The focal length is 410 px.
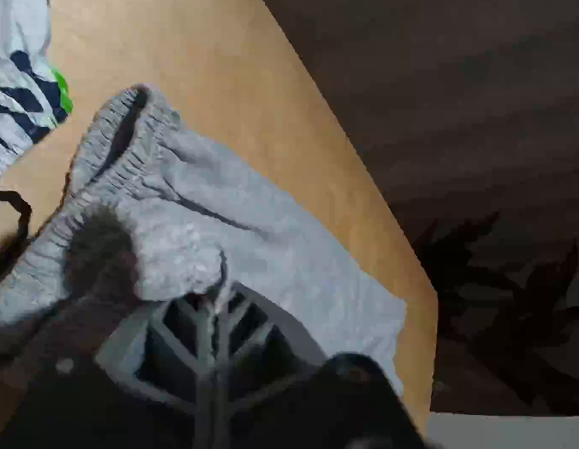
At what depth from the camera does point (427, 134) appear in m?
1.061

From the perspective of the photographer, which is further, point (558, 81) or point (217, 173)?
point (558, 81)

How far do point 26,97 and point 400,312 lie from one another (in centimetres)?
42.7

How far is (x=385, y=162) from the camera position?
1169 millimetres

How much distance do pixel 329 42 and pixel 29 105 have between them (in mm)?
862

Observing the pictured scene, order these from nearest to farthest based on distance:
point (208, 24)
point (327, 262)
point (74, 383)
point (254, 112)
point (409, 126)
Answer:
point (74, 383), point (208, 24), point (254, 112), point (327, 262), point (409, 126)

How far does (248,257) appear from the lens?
27.4 cm

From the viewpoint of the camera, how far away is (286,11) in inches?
33.57

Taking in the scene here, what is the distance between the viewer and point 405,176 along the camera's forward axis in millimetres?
1204

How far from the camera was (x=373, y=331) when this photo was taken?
0.425 m

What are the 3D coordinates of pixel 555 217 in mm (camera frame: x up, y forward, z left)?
(10, 1215, -771)

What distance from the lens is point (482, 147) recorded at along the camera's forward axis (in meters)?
1.063

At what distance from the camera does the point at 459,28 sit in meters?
0.811

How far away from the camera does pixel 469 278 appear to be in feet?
3.834

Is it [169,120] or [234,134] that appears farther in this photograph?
[234,134]

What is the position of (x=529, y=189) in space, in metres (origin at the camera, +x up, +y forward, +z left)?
(0.088, 1.148, -0.655)

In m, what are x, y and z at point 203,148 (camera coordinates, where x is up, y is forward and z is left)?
(0.044, 0.238, 0.049)

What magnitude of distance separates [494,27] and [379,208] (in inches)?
21.79

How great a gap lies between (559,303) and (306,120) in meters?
0.988

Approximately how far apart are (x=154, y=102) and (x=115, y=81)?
0.025 m

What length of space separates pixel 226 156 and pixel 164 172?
0.176 ft

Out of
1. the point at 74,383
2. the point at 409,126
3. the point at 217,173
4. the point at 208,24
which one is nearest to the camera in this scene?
the point at 74,383

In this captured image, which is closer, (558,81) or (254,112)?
(254,112)
